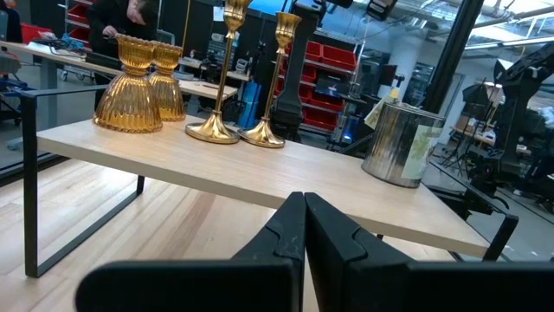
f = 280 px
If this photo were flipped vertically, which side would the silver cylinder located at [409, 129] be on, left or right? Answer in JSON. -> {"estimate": "right"}
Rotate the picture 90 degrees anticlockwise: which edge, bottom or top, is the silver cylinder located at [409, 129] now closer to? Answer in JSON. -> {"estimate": "top"}
